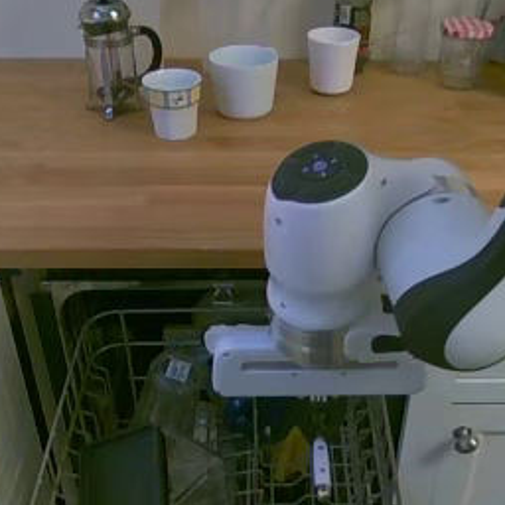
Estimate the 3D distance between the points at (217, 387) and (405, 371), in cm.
17.2
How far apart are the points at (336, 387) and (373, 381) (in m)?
0.035
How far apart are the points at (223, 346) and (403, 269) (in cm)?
19.2
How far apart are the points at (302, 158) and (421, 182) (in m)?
0.089
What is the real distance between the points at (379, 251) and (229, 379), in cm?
19.9
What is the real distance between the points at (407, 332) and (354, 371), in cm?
16.1
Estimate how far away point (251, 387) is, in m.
0.722
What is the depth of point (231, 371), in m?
0.707
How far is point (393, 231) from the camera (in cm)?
57.9
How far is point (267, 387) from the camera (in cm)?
72.1
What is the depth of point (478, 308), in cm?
51.4
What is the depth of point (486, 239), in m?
0.506
